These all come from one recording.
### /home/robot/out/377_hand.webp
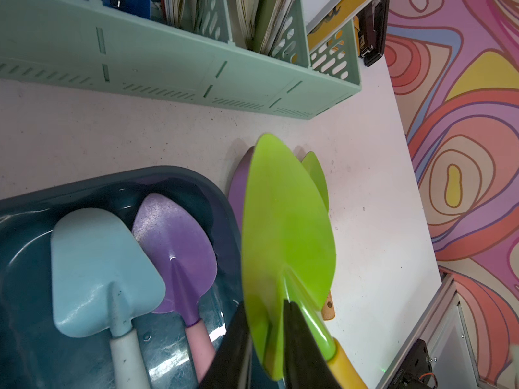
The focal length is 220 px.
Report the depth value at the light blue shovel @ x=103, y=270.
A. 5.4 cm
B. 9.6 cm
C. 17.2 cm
C
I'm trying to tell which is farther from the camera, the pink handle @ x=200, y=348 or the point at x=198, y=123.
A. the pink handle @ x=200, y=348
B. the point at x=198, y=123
B
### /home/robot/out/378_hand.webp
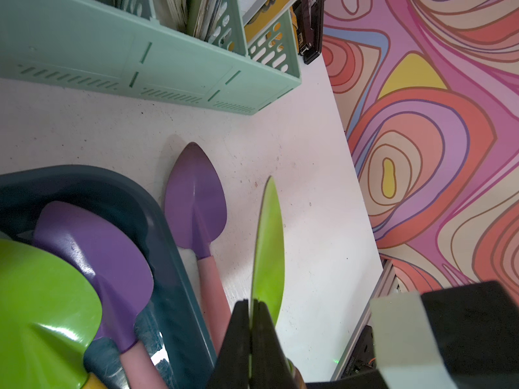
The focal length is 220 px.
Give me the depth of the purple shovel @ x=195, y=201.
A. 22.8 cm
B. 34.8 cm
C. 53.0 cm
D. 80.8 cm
A
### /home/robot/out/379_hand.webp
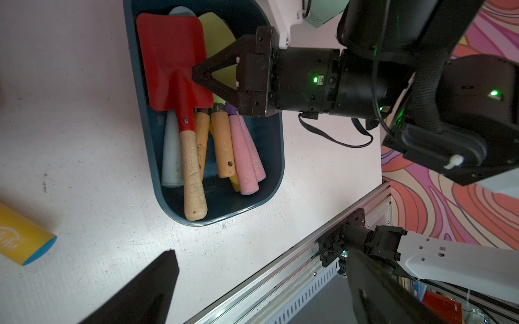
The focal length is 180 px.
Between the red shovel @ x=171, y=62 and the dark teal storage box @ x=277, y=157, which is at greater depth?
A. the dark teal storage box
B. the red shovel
A
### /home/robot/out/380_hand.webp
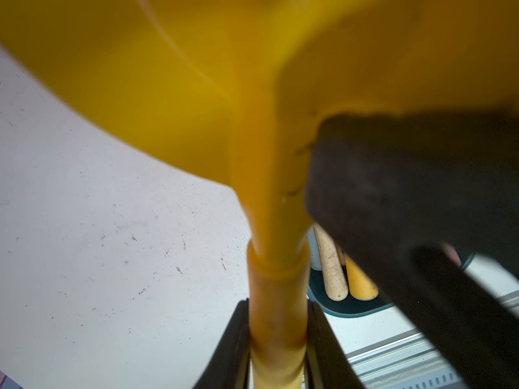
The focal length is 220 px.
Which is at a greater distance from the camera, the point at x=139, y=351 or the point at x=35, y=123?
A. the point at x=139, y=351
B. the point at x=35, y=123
A
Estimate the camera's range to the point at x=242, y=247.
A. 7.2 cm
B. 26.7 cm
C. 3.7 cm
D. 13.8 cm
B
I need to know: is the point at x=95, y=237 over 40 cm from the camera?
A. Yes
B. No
B
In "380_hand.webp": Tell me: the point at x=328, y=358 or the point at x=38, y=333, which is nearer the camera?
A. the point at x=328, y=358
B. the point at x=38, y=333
A
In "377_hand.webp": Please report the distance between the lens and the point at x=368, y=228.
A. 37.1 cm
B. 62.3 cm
A
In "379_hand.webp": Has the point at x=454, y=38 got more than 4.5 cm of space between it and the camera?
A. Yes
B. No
A
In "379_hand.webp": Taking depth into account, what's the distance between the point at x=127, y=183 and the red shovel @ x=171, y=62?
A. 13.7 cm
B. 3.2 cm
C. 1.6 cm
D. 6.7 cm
A
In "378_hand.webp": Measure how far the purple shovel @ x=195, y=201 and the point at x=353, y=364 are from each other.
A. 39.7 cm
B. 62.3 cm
A
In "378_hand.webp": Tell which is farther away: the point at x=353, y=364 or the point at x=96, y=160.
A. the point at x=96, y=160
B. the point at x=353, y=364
B
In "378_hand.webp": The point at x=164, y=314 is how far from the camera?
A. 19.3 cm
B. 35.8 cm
A
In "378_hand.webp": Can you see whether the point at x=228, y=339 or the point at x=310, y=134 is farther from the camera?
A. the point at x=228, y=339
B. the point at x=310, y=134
B
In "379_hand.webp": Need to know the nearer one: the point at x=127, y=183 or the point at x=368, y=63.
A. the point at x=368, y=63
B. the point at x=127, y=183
A
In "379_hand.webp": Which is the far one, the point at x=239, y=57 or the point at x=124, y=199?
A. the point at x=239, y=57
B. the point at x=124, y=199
B
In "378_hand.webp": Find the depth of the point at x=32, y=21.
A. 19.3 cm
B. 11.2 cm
B
